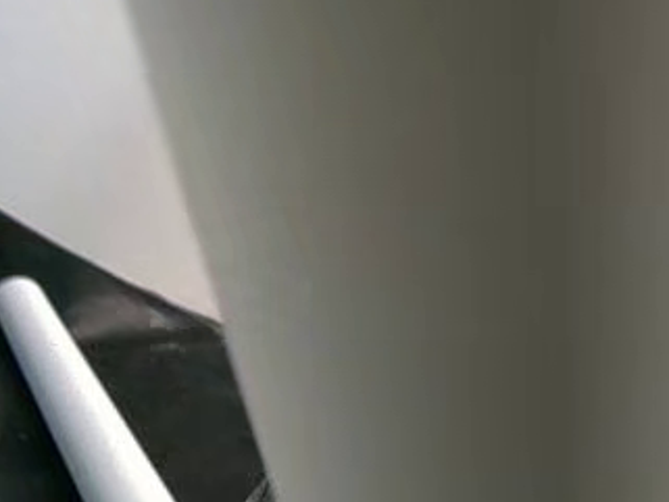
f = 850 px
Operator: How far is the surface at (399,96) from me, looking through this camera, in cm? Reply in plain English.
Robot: Measured from the camera, the surface at (399,96) is 4.5 cm away.
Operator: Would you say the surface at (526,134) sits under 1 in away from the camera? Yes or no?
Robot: No
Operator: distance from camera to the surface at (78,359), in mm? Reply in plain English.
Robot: The camera sees the surface at (78,359) at a depth of 384 mm.
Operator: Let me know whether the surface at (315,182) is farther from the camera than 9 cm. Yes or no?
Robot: No
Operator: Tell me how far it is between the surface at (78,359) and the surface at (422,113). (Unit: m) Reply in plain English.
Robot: In the real scene, the surface at (78,359) and the surface at (422,113) are separated by 0.363 m, point to point.
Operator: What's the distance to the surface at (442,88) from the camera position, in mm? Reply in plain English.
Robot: The surface at (442,88) lies at roughly 44 mm from the camera.
